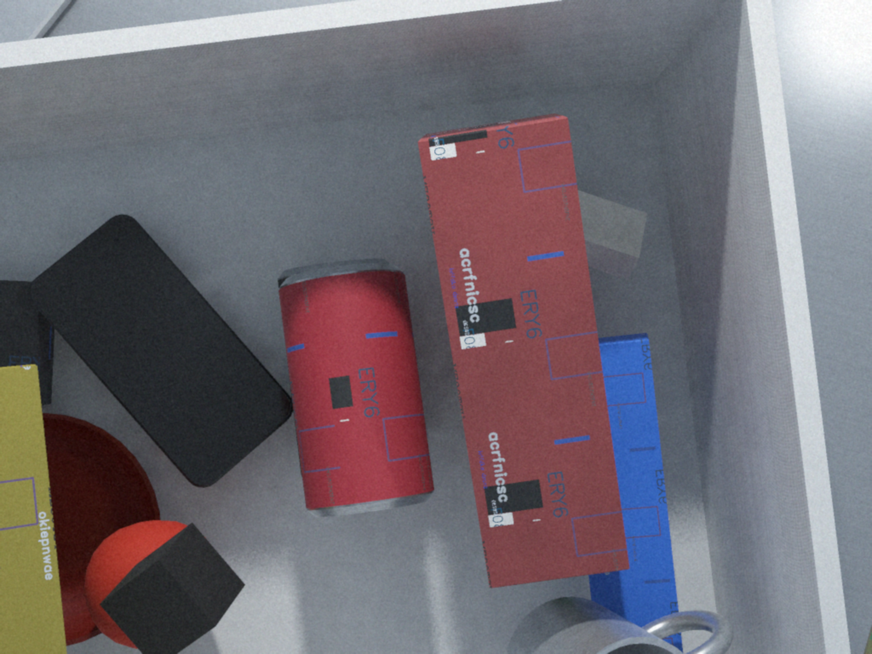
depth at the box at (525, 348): 21.6 inches
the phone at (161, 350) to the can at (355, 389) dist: 6.3 inches
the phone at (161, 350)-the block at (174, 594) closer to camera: the block
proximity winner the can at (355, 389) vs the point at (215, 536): the can at (355, 389)
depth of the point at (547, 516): 22.2 inches
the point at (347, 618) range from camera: 28.7 inches
